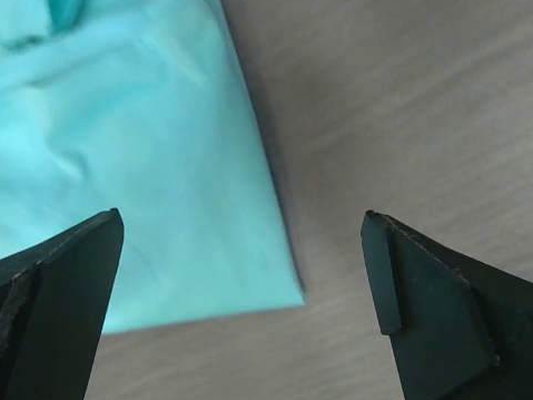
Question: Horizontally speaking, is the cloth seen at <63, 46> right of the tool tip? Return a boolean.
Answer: False

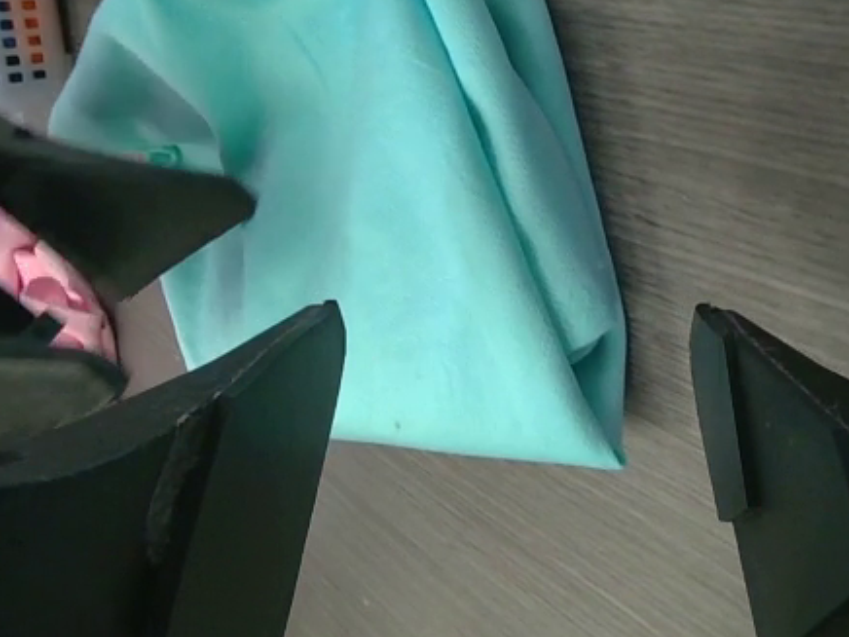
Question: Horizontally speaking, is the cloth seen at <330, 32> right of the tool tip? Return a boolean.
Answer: False

